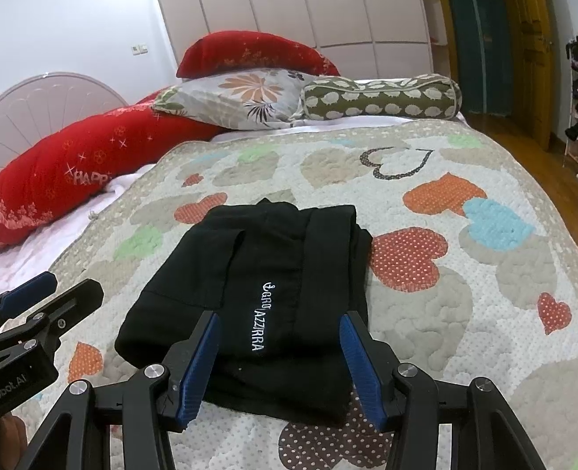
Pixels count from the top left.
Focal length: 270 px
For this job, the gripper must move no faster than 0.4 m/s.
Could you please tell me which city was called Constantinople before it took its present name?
Istanbul was formerly called Constantinople.
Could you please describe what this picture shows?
A black garment with white lettering lies folded on a heart-patterned bedspread, with cushions at the head of the bed and black and blue gripper parts in the foreground.
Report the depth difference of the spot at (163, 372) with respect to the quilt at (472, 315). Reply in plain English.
-10.7 cm.
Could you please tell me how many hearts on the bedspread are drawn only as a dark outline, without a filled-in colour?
There is one in view.
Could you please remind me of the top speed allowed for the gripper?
The gripper's top allowed speed is 0.4 m/s.
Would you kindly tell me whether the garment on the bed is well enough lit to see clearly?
Yes, the lighting is bright enough to see it clearly.
